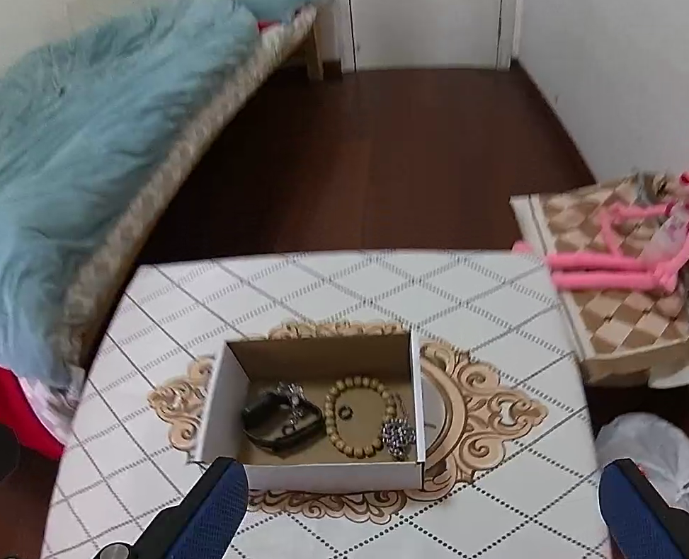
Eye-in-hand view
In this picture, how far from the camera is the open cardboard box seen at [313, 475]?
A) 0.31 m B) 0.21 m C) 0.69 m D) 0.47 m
A) 0.31 m
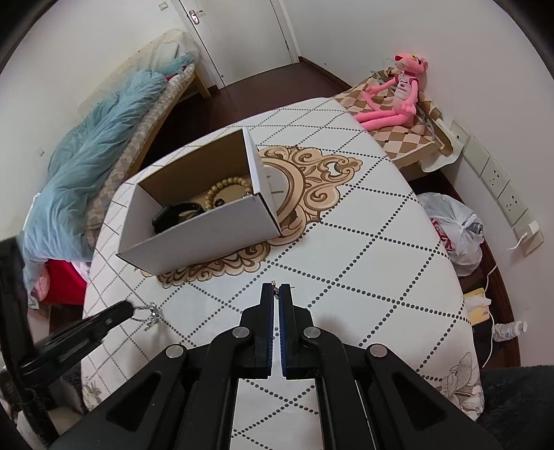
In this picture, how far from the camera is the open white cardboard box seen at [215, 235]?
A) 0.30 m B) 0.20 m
B) 0.20 m
